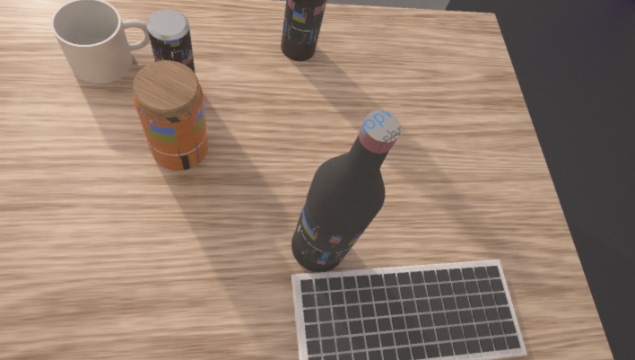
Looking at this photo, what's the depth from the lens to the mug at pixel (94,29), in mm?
687 mm

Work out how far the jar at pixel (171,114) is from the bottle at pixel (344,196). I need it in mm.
234 mm

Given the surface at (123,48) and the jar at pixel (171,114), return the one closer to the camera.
the jar at pixel (171,114)

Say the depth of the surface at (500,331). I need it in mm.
585 mm

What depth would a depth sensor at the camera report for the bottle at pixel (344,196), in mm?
413 mm

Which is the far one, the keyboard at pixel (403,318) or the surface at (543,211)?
the surface at (543,211)

